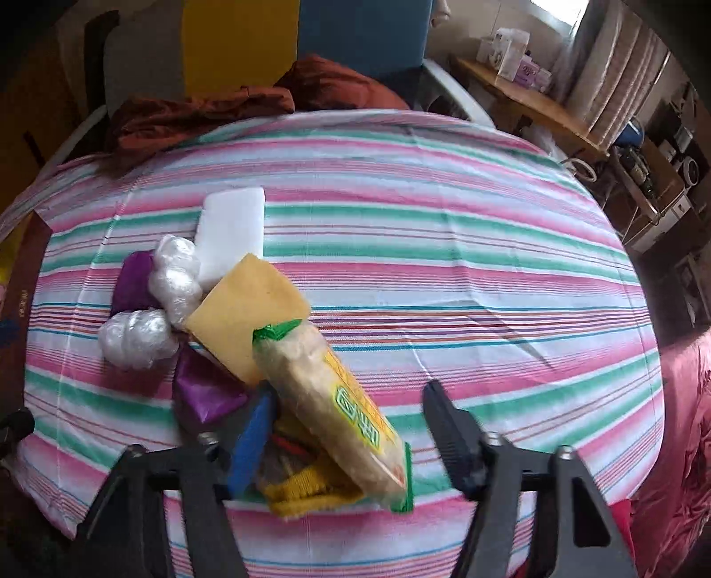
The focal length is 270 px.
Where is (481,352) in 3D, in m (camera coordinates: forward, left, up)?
(0.191, -0.101, -0.032)

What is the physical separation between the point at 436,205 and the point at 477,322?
0.126m

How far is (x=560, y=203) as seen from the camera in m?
0.295

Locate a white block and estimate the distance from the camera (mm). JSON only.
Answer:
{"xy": [230, 232], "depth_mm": 193}

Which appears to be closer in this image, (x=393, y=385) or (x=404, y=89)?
(x=393, y=385)

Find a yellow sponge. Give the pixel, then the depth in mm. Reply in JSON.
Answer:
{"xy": [248, 316], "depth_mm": 140}

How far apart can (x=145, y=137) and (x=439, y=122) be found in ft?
1.328

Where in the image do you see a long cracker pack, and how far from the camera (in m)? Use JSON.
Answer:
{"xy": [338, 410], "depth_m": 0.106}

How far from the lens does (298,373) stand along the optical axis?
0.104 meters

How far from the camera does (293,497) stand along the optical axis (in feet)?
0.357

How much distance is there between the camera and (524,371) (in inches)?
7.35

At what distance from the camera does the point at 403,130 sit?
0.306 metres

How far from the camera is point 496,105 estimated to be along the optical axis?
519mm

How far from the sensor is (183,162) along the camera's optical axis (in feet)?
0.823

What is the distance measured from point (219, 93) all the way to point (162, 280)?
301 millimetres

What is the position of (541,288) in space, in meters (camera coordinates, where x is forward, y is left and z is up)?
(0.224, -0.193, 0.022)

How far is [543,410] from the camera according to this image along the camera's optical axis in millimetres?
173

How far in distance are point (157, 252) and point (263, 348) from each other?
0.409ft

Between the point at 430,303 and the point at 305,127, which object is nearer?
the point at 430,303

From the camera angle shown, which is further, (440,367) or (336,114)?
(336,114)
